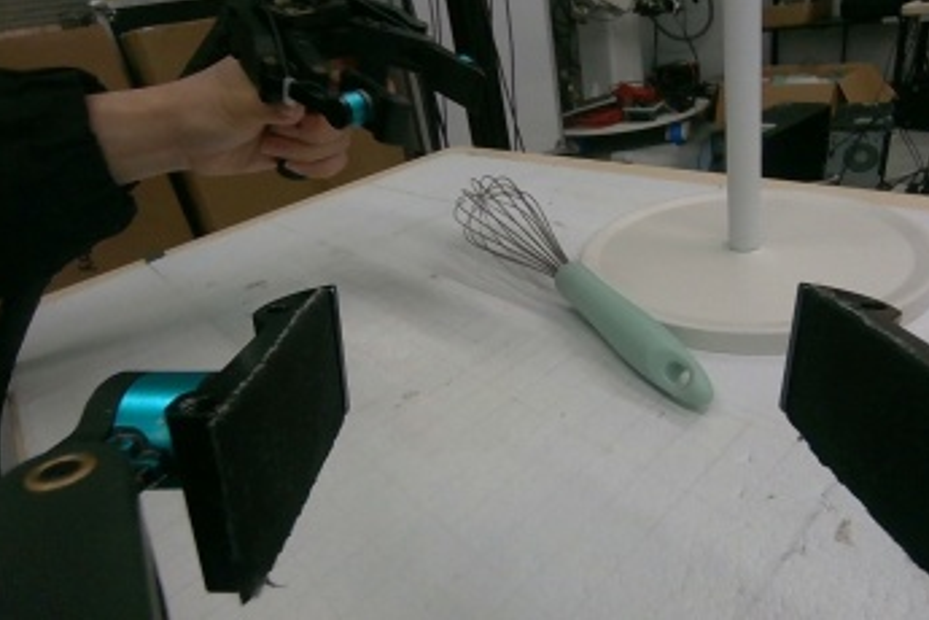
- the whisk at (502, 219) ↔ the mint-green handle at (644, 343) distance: 26 centimetres
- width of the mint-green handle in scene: 2 centimetres
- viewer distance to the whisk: 52 centimetres
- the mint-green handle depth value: 28 centimetres
